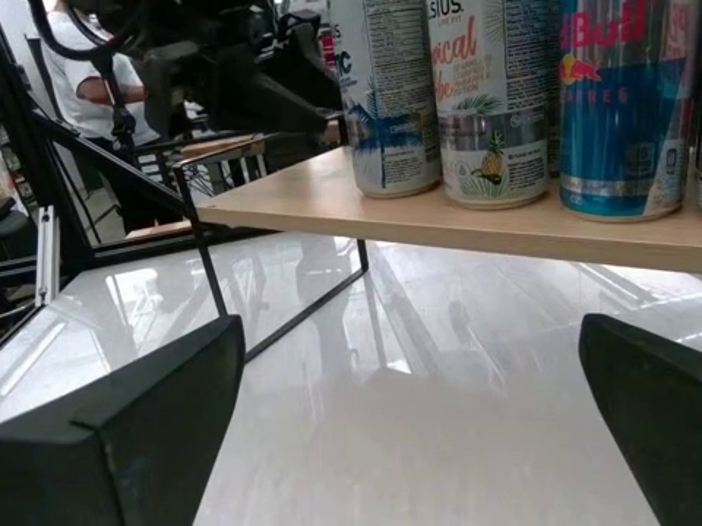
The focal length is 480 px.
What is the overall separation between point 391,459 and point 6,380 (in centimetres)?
40.8

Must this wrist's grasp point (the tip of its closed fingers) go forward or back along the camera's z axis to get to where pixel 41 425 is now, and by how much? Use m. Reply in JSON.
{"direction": "back", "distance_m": 0.048}

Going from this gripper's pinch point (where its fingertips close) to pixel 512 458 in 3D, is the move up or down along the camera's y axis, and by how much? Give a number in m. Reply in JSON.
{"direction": "down", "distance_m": 0.102}

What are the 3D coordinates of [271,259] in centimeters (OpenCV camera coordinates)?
(-10.8, -0.5, 64.9)

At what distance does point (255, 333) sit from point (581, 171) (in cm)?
35.5

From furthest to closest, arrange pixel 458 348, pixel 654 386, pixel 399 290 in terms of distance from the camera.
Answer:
pixel 399 290 > pixel 458 348 > pixel 654 386

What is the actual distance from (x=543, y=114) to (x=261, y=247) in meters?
0.523

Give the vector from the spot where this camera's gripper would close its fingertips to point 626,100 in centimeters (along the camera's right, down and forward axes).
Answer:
(9.7, -8.5, 7.7)

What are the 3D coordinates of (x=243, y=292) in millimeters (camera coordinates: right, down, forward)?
(-128, 36, 569)

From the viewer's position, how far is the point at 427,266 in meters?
0.546

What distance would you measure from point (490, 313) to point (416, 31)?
26.5 cm

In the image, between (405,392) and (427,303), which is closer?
(405,392)

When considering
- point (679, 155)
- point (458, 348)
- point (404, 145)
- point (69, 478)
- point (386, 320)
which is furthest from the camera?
point (386, 320)

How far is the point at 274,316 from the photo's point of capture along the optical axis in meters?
0.503

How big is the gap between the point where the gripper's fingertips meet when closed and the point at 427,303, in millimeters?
370

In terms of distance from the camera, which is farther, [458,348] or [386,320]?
[386,320]

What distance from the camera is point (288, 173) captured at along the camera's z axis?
41.8cm

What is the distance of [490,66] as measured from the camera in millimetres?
216

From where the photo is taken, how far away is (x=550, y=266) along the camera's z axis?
0.493m

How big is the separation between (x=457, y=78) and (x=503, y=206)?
69mm

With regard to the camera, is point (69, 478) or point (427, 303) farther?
point (427, 303)

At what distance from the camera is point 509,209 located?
24.4 centimetres

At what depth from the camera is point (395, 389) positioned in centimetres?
36.5

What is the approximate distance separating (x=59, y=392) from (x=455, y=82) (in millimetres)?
438

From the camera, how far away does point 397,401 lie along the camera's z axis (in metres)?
0.353

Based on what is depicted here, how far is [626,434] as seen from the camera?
8.9cm

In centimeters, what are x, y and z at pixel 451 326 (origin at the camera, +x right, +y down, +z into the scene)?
(9.2, 5.8, 42.8)
